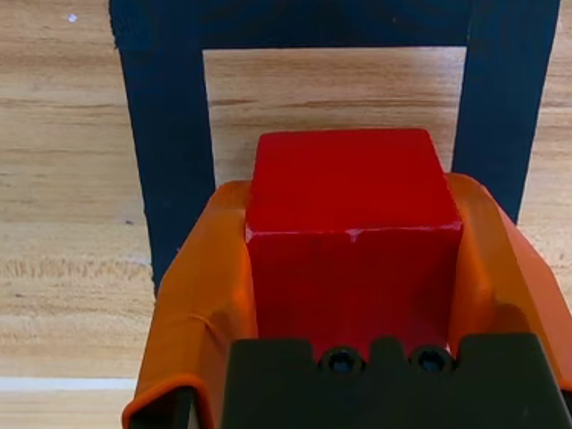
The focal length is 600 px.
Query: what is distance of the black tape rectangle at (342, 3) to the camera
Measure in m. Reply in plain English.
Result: The camera sees the black tape rectangle at (342, 3) at a depth of 0.133 m.
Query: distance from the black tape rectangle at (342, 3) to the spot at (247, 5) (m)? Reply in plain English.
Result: Going straight from the black tape rectangle at (342, 3) to the spot at (247, 5) covers 0.022 m.
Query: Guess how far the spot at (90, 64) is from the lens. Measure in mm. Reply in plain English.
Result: The depth of the spot at (90, 64) is 143 mm.
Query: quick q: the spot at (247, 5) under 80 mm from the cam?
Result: no
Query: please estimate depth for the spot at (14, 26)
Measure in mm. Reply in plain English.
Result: The depth of the spot at (14, 26) is 139 mm.
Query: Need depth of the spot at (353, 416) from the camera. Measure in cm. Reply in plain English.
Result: The distance between the lens and the spot at (353, 416) is 7.2 cm.
